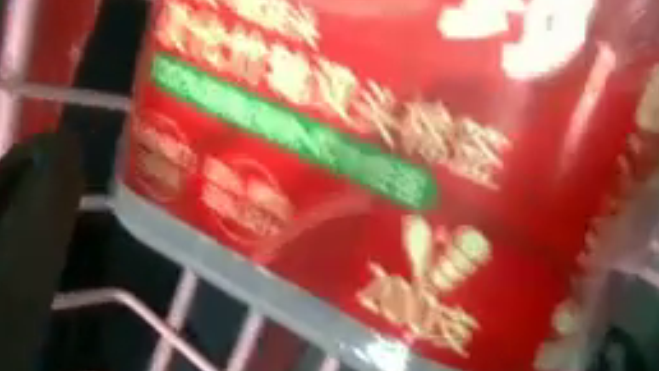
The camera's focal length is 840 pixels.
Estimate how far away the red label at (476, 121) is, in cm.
14.8
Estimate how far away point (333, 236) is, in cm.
14.9
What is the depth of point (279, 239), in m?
0.154
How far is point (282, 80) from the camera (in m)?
0.147
